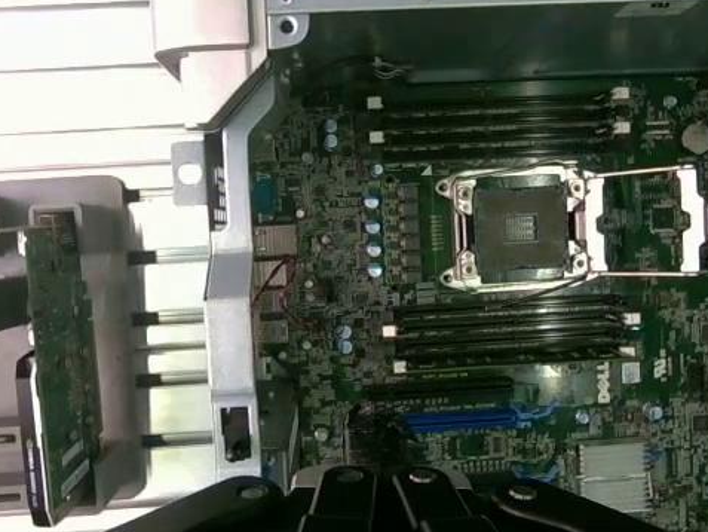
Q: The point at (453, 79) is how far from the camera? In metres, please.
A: Around 0.35 m.
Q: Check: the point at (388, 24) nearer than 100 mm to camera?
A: No.
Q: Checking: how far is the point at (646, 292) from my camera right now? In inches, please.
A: Around 14 in.
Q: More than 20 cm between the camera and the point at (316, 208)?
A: Yes.
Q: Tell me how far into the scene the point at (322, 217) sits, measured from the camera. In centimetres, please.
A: Around 36 cm.
